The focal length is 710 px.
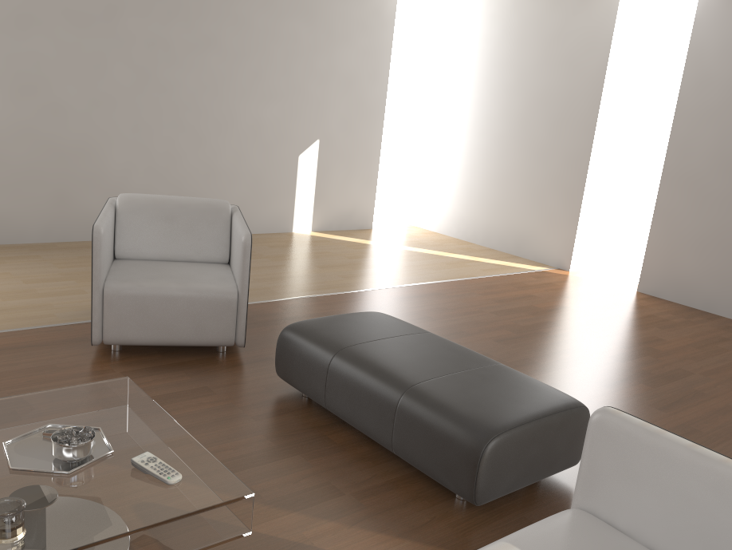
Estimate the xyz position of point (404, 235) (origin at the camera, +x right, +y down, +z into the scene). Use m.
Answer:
(0.42, -0.42, 7.62)

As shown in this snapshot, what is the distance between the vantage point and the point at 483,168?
744 cm

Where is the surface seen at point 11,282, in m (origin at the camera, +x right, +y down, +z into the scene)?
(-2.28, 0.05, 4.54)

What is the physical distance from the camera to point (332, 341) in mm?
3088

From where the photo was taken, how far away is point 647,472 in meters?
1.74

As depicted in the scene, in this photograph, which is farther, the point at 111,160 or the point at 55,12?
the point at 111,160

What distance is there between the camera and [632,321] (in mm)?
5228

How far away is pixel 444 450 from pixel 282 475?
0.61 meters

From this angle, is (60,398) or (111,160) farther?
(111,160)

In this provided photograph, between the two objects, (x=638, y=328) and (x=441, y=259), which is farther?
(x=441, y=259)

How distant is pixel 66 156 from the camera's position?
5581mm

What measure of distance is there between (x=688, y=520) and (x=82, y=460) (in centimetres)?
160

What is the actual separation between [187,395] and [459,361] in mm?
1230

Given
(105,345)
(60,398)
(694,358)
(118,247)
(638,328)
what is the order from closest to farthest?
1. (60,398)
2. (105,345)
3. (118,247)
4. (694,358)
5. (638,328)

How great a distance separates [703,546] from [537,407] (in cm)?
99

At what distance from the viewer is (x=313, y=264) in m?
5.89

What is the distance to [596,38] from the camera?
6.34 metres

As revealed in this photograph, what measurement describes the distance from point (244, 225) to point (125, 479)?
1990 mm

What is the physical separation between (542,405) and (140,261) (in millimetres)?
2391

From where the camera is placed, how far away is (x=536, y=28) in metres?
6.82

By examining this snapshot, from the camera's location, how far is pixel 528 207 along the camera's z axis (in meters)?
7.04

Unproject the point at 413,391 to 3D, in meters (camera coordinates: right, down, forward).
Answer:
(0.18, 0.44, 2.66)

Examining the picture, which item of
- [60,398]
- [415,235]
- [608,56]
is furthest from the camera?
[415,235]
